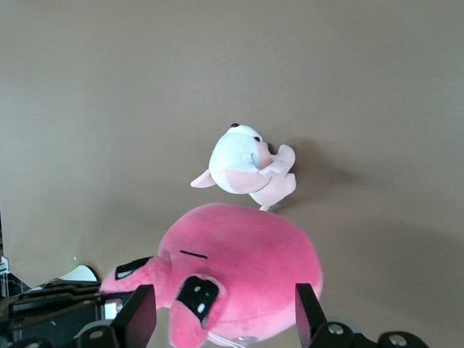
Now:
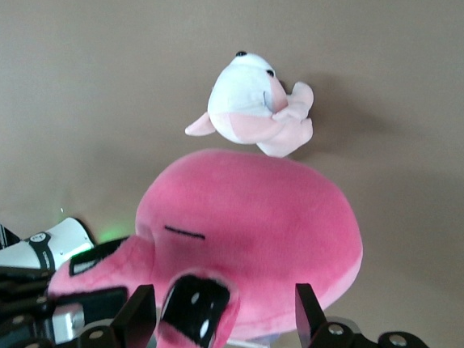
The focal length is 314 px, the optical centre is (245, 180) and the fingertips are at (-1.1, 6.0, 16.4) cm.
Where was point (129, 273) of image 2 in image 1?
[154, 280]
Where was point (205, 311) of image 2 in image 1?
[202, 296]
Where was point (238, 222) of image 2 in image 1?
[230, 249]
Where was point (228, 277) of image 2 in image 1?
[220, 281]
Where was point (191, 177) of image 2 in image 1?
[202, 219]
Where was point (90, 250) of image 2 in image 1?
[128, 264]
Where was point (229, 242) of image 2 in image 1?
[223, 261]
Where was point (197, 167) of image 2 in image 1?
[207, 213]
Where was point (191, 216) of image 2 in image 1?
[199, 243]
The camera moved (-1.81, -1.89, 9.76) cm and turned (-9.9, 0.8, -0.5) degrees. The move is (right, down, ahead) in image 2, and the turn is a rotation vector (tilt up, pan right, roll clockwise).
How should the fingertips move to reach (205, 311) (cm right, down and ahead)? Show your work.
Match in image 1: (202, 296)
Lens distortion: small
With the camera's turn undone = (202, 296) rotated by (9.9, -0.8, 0.5) degrees = (199, 237)
Shift in y = 237 - 311 = -74 px
Pixels from centre = 237 - 180 = 57 px
Depth = (focal length * move down - pixels from centre * move ahead) / shift = (314 * (-1.89) - 57 * 9.76) / (-74) = (-593.46 - 556.32) / (-74) = -1149.78 / (-74) = 15.5 cm
Right of the camera = (x - centre x) * depth / focal length = (205 - 245) * 15.5 / 314 = -2.0 cm
Down from the camera = (y - centre y) * depth / focal length = (311 - 180) * 15.5 / 314 = 6.5 cm
Offset = (right, down, depth) - fingertips = (-2.0, 6.5, 15.5) - (-1.1, 6.0, 16.4) = (-0.9, 0.5, -0.9) cm
Between the fingers? yes
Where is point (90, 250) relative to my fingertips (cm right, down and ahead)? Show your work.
Match in image 1: (128, 264)
Lens distortion: small
With the camera's turn undone = (128, 264) rotated by (9.9, -0.8, 0.5) degrees = (126, 207)
Shift in y = 207 - 250 = -43 px
Pixels from centre = 207 - 180 = 27 px
Depth = (focal length * move down - pixels from centre * move ahead) / shift = (314 * (-1.89) - 27 * 9.76) / (-43) = (-593.46 - 263.52) / (-43) = -856.98 / (-43) = 19.9 cm
Right of the camera = (x - centre x) * depth / focal length = (90 - 245) * 19.9 / 314 = -9.8 cm
Down from the camera = (y - centre y) * depth / focal length = (250 - 180) * 19.9 / 314 = 4.4 cm
Offset = (right, down, depth) - fingertips = (-9.8, 4.4, 19.9) - (-1.1, 6.0, 16.4) = (-8.7, -1.6, 3.5) cm
Between the fingers? no
